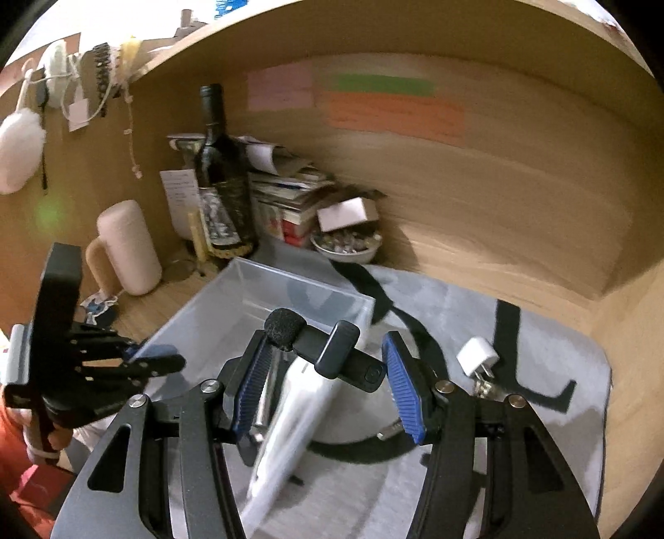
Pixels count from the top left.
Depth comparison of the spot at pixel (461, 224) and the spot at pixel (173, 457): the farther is the spot at pixel (461, 224).
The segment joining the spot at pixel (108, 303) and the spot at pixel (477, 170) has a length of 59 centimetres.
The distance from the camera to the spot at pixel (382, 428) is 20 centimetres.
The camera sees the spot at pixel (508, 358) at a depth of 25 centimetres.
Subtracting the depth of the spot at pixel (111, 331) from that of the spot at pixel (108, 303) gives 12 centimetres.
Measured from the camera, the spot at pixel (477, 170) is 29 centimetres away.
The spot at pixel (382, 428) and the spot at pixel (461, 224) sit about 31 centimetres from each other.
